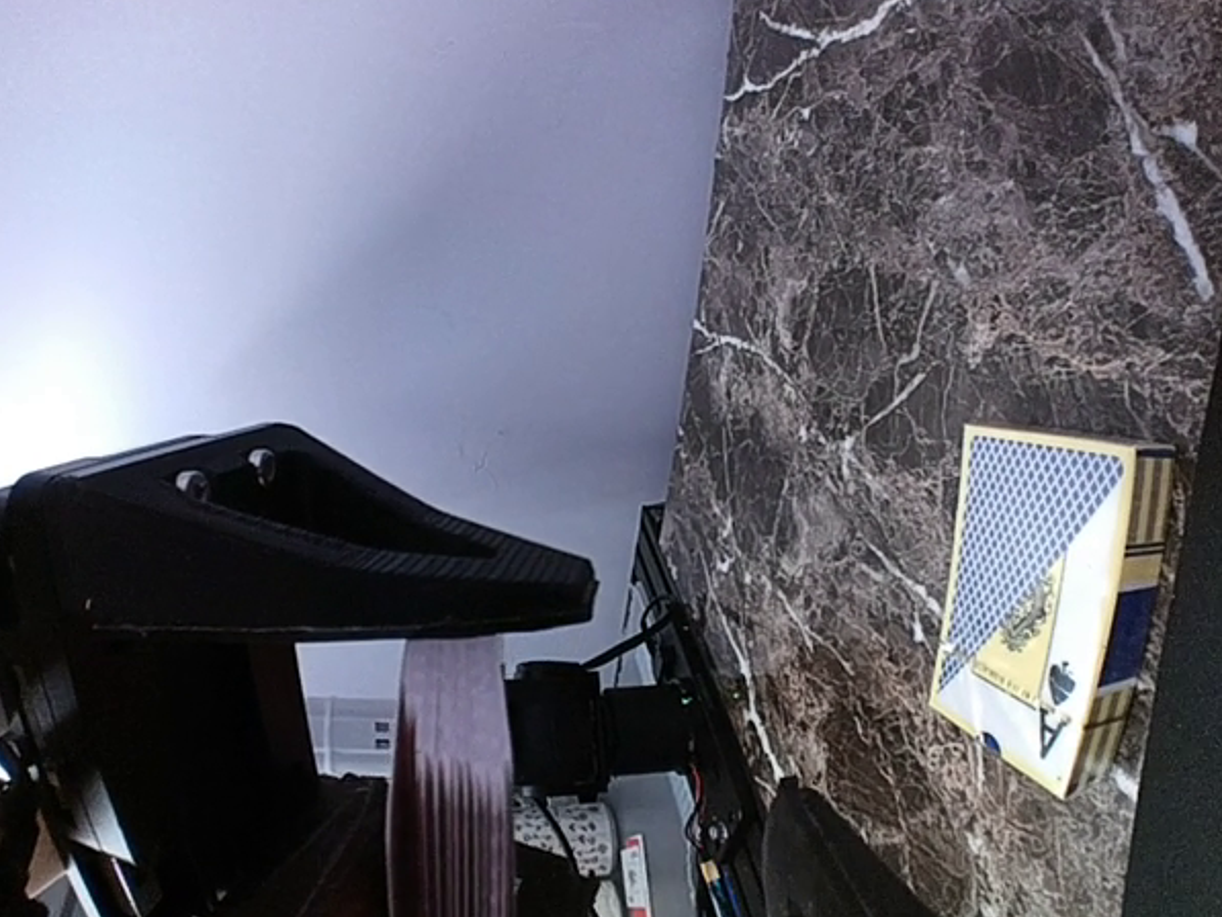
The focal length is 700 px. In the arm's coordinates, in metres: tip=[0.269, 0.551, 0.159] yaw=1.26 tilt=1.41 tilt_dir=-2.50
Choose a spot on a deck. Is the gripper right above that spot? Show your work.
Deck: at (449, 795)
Spot straight below the gripper: (1174, 701)
Gap right in the picture ≈ 0.025 m (measured parallel to the ground, though from here the point appears left of the landing spot)
Gap up in the picture ≈ 0.013 m (measured parallel to the ground, though from here the point appears below the landing spot)
Picture right, in the arm's axes = (cos(yaw), sin(yaw)) = (cos(1.26), sin(1.26)) = (0.306, 0.952)
Picture up, in the arm's axes = (-sin(yaw), cos(yaw)) = (-0.952, 0.306)
Move = gap right × picture right + gap up × picture up = 0.025 × (0.306, 0.952) + 0.013 × (-0.952, 0.306) = (-0.005, 0.028) m
Goal = tip + move = (0.269, 0.551) + (-0.005, 0.028) = (0.264, 0.579) m
Length of the move = √((-0.005)² + 0.028²) = 0.028 m
Lined up (within 0.02 m)? 0.028 ≥ 0.02, so no
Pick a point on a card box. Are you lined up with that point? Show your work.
Card box: at (1051, 602)
Spot straight below the gripper: (1174, 701)
Gap right in the picture ≈ -0.028 m
Gap up in the picture ≈ 0.027 m
Picture right, in the arm's axes = (cos(yaw), sin(yaw)) = (cos(1.26), sin(1.26)) = (0.306, 0.952)
Picture up, in the arm's axes = (-sin(yaw), cos(yaw)) = (-0.952, 0.306)
Move = gap right × picture right + gap up × picture up = -0.028 × (0.306, 0.952) + 0.027 × (-0.952, 0.306) = (-0.034, -0.018) m
Goal = tip + move = (0.269, 0.551) + (-0.034, -0.018) = (0.235, 0.533) m
Length of the move = √((-0.034)² + (-0.018)²) = 0.038 m
Lined up (within 0.02 m)? 0.038 ≥ 0.02, so no
